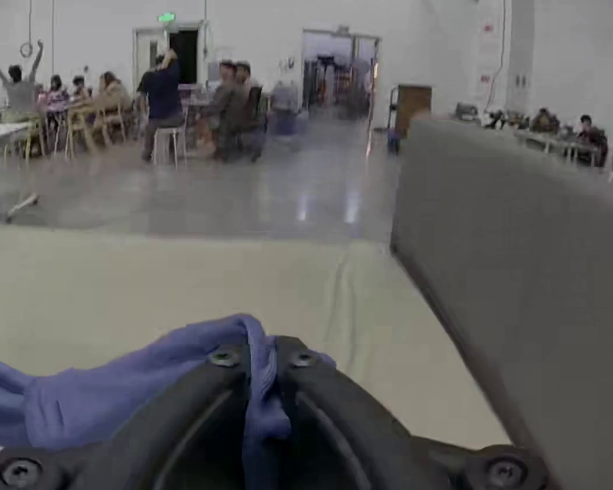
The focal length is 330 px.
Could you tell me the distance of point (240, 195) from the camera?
10.035ft

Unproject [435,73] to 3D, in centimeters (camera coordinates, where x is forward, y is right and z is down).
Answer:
(665.0, 310.6, -380.1)

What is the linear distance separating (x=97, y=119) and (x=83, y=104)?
1.066 ft

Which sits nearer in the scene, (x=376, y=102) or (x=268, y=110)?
(x=268, y=110)

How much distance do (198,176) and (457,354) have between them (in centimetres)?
327.0

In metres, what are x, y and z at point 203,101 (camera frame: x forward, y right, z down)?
(3.756, -1.272, -1.793)

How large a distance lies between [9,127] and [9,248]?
1934mm

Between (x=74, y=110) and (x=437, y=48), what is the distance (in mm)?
7395

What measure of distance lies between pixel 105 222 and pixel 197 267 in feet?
5.631

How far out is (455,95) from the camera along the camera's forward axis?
697.7 centimetres

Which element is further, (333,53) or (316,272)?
(333,53)

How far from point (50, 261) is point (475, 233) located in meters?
1.329

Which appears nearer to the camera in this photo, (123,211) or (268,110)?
(123,211)

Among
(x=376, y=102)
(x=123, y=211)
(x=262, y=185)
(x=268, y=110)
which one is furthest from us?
(x=376, y=102)

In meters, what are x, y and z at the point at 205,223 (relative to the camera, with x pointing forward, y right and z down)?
(2.464, -0.776, -0.155)

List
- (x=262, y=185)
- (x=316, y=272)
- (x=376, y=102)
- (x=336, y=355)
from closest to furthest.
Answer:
(x=336, y=355) < (x=316, y=272) < (x=262, y=185) < (x=376, y=102)

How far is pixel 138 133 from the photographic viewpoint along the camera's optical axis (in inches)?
204.38

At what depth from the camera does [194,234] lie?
2288 millimetres

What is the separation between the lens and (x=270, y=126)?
224.81 inches

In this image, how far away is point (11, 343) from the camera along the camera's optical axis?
60.3cm

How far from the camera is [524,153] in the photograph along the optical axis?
59.1 centimetres

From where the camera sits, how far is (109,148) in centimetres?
429.9

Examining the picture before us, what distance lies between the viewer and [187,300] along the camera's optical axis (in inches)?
35.62
